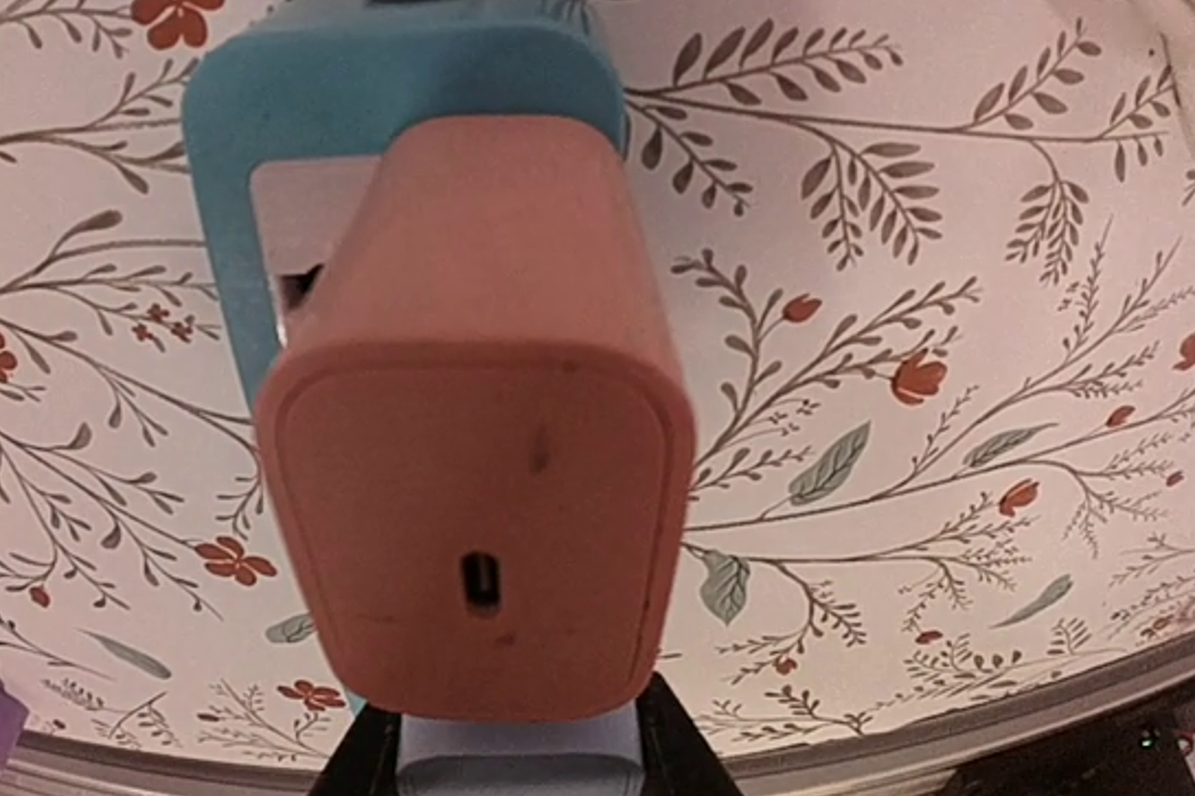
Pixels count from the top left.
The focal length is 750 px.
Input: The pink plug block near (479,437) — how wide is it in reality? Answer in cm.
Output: 2.7
